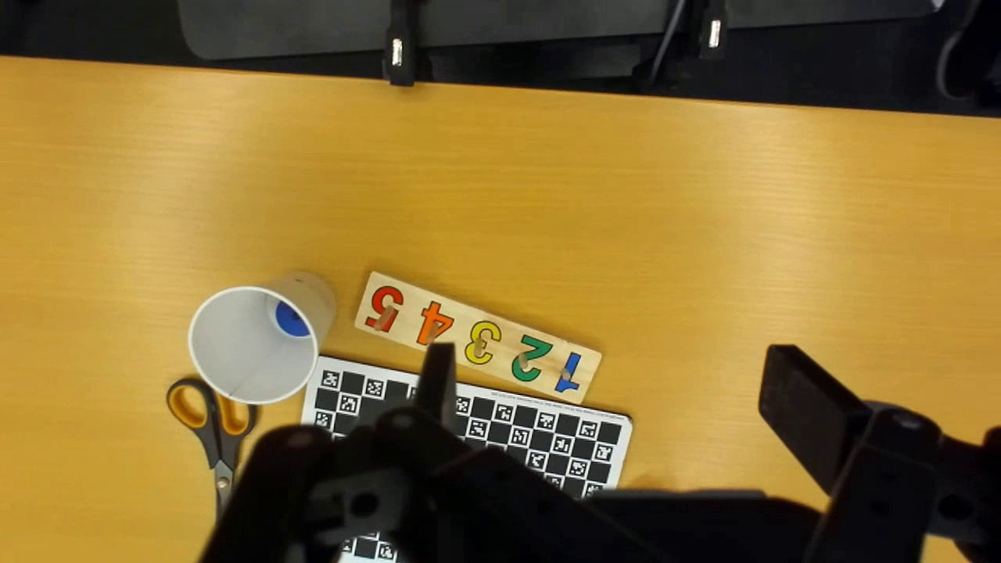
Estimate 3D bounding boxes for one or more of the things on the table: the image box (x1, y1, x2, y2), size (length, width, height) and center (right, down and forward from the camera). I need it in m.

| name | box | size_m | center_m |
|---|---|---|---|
| white cup | [188, 272, 336, 404] | [0.087, 0.085, 0.105] | [-0.179, 0.033, 0.455] |

